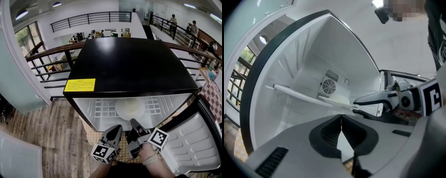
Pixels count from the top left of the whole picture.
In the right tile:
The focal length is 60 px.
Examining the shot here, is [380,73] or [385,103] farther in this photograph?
[380,73]

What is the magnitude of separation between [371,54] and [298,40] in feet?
0.902

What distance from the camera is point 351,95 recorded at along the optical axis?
0.389m

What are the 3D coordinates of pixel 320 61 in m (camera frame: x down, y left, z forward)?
(-0.150, 0.080, 0.295)

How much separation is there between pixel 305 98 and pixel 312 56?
10.05 inches

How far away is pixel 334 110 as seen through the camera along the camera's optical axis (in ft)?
1.103

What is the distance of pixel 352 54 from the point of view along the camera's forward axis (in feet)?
0.726

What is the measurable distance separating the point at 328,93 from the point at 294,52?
0.252 m

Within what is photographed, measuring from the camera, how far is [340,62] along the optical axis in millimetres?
296

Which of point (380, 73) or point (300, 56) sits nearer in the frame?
point (300, 56)

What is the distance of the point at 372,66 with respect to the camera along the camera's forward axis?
0.796ft

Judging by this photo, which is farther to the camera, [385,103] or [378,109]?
[378,109]

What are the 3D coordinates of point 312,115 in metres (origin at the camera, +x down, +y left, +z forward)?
(0.131, 0.116, 0.267)

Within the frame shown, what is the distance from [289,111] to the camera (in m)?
0.212

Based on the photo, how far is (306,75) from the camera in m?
0.256

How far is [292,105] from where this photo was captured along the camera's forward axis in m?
0.220

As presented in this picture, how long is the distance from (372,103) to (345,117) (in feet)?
0.250

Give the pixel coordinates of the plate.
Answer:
[334, 102]
